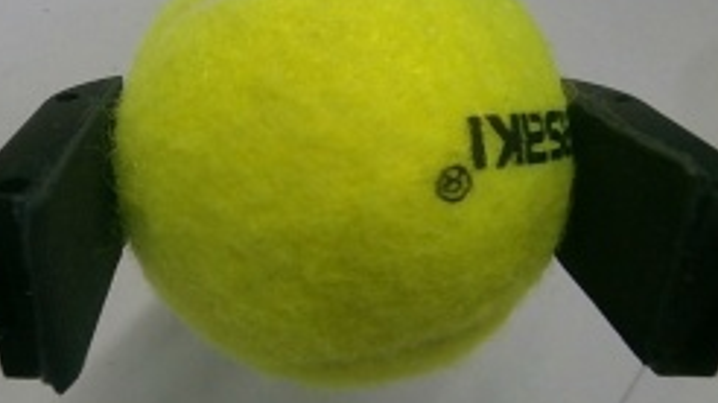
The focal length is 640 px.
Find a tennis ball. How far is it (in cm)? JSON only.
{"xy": [342, 167], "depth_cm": 7.8}
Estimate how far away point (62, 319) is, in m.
0.082
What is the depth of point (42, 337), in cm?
7.9
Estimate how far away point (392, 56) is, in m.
0.079
